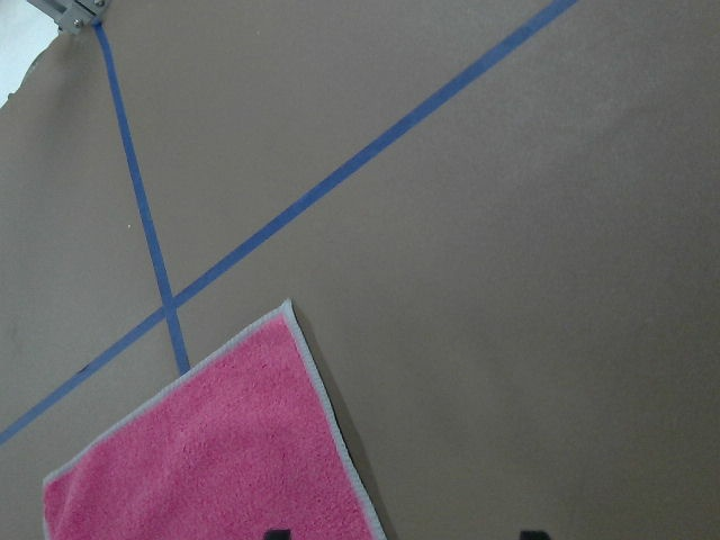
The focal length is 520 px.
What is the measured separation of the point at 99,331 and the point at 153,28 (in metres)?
0.284

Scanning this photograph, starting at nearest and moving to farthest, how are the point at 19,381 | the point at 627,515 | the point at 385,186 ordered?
the point at 627,515
the point at 385,186
the point at 19,381

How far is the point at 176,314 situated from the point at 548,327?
0.247m

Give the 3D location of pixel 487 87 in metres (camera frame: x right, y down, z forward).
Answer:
(0.070, -0.099, 0.285)

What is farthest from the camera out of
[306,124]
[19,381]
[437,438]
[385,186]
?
[19,381]

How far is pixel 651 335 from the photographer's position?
21.4 centimetres

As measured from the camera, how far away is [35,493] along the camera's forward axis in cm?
38.5

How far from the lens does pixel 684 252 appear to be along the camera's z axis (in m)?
0.215

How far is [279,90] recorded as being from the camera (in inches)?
14.54

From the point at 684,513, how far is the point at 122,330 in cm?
35.7

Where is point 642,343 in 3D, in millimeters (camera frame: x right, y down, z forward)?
(117, 31, 214)

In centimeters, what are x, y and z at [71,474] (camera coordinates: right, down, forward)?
(-20.5, 14.7, 36.8)

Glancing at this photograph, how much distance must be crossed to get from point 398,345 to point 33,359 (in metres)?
0.338

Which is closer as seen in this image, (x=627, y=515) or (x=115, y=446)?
(x=627, y=515)

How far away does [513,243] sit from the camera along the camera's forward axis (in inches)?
9.98

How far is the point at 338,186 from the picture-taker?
319 millimetres

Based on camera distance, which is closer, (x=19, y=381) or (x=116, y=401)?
(x=116, y=401)

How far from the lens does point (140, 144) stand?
439 millimetres

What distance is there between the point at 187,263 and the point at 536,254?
0.240m

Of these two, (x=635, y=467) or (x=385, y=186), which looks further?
(x=385, y=186)

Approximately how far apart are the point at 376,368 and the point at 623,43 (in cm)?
20.3

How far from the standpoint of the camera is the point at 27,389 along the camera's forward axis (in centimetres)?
42.6

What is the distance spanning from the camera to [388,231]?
29.2cm
